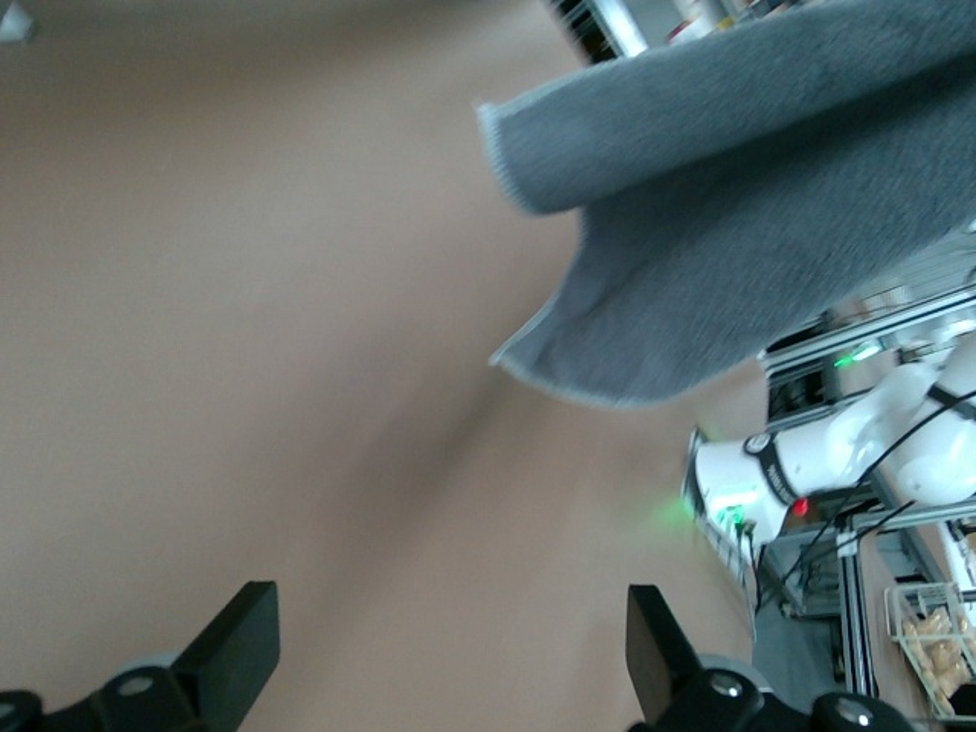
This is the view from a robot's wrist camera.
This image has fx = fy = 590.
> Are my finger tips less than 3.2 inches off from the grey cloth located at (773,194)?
No.
